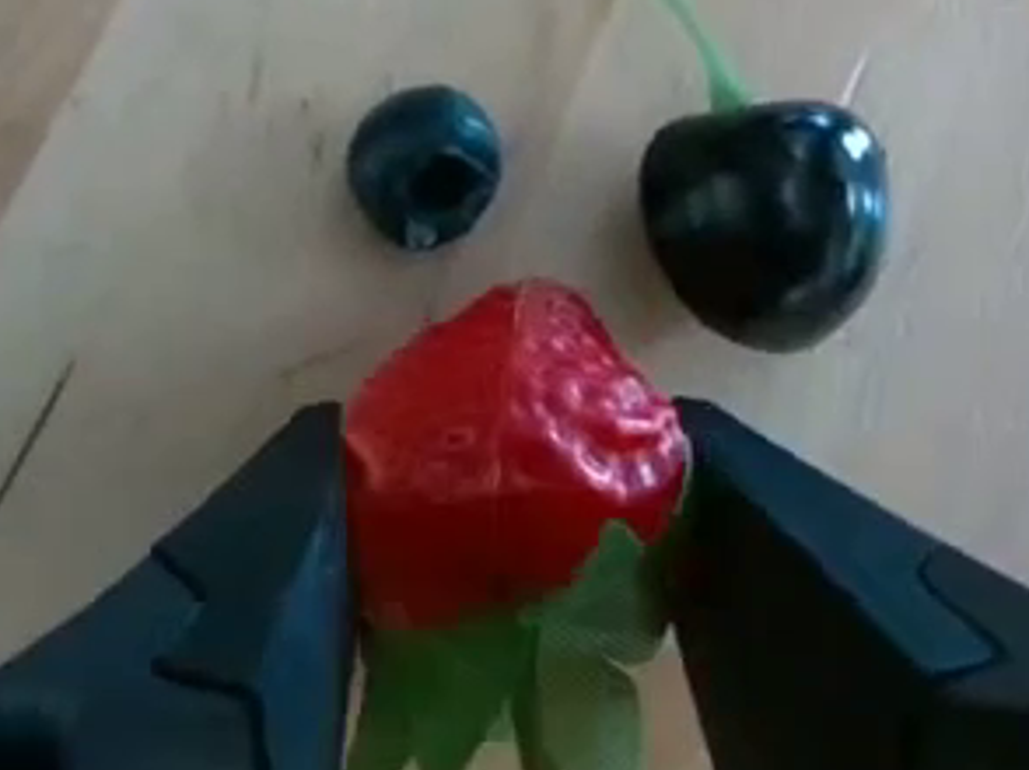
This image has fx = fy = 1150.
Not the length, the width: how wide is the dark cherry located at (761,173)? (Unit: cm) 2.1 centimeters
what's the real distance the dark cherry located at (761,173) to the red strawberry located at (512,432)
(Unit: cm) 3.2 centimeters
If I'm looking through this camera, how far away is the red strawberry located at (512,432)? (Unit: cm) 8.8 centimeters
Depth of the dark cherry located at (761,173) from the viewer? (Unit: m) 0.097 meters
